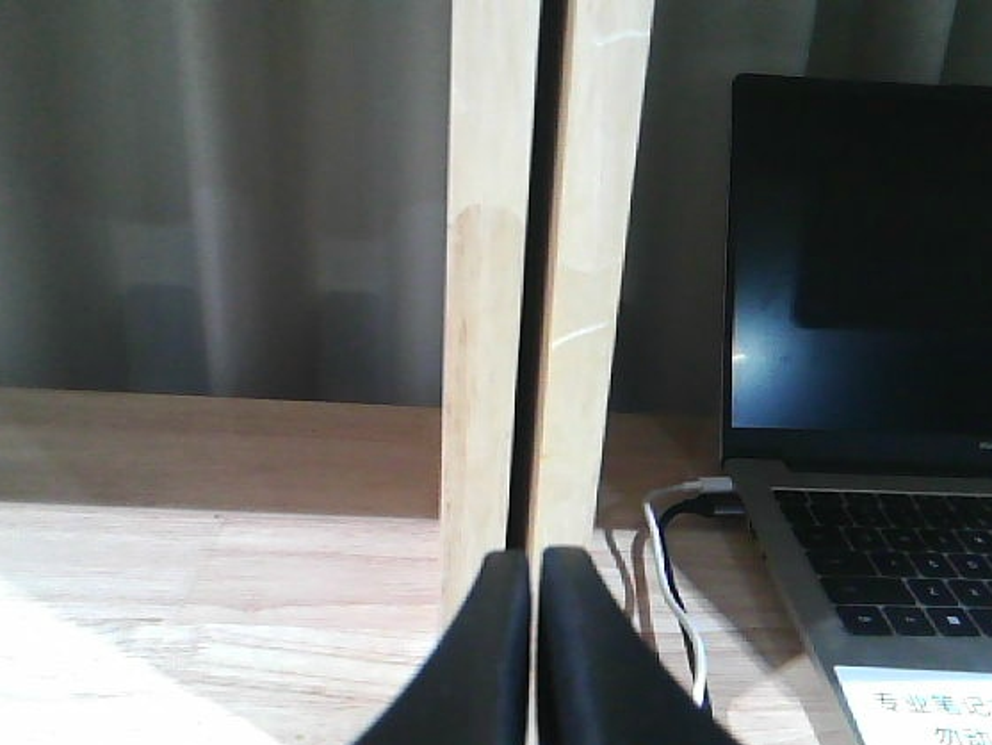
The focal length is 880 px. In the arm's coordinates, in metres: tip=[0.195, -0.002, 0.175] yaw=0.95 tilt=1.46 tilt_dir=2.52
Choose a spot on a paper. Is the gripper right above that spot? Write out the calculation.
Paper: pixel (928, 722)
Spot straight below the gripper: (537, 609)
Offset right in the image ≈ 0.154 m
Offset up in the image ≈ 0.132 m, after correcting for the viewing angle (in raw pixels, the point is below the landing spot)
Image right, in the arm's axes = (cos(yaw), sin(yaw)) = (cos(0.95), sin(0.95)) = (0.582, 0.813)
Image up, in the arm's axes = (-sin(yaw), cos(yaw)) = (-0.813, 0.582)
Move = offset right · image right + offset up · image up = 0.154 · (0.582, 0.813) + 0.132 · (-0.813, 0.582) = (-0.018, 0.202) m
Goal = tip + move = (0.195, -0.002) + (-0.018, 0.202) = (0.177, 0.200) m
Length of the move = √((-0.018)² + 0.202²) = 0.203 m
Lined up (within 0.02 m)? 0.203 ≥ 0.02, so no
